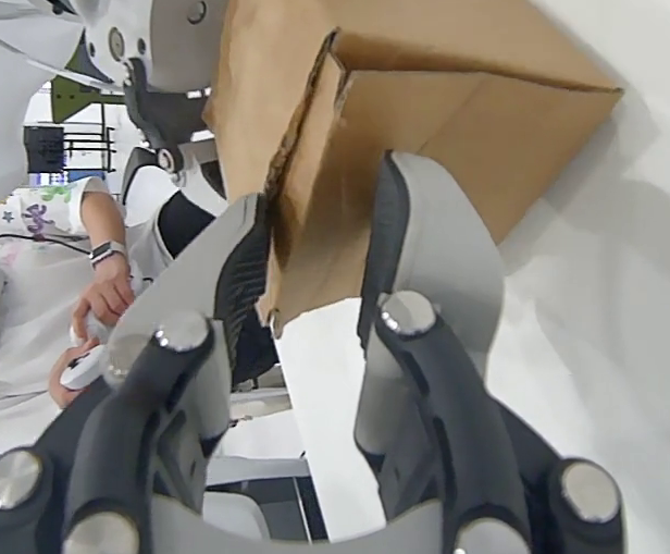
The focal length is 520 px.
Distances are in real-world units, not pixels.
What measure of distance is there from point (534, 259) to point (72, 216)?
902mm

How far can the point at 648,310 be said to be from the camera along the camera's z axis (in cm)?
12.8

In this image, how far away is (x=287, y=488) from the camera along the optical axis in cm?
64.0

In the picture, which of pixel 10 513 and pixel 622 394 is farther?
pixel 622 394

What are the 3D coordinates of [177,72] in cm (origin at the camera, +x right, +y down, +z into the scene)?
(-5.4, -7.0, 16.8)

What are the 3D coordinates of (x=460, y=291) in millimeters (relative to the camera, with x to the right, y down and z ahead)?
(22, 2, 92)

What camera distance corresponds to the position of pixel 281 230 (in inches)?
5.02

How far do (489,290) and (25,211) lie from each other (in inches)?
38.53

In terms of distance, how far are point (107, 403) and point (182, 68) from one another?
5.05 inches

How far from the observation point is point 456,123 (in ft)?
0.374

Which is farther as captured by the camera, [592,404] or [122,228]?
[122,228]

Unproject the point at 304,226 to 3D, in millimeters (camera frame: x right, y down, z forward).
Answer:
(-7, -12, 120)

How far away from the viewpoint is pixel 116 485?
6.7 cm

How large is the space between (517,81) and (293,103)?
0.050m

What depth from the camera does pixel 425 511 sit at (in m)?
0.069

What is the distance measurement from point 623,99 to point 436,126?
52mm

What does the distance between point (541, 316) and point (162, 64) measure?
5.77 inches

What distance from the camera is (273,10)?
0.118 metres

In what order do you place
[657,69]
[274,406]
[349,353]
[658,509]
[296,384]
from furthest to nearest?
1. [274,406]
2. [296,384]
3. [349,353]
4. [658,509]
5. [657,69]

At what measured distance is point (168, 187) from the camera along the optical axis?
0.985 meters

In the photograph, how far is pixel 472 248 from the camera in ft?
0.311

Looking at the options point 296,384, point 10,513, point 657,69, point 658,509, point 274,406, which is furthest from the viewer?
point 274,406

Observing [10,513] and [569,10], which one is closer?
[10,513]
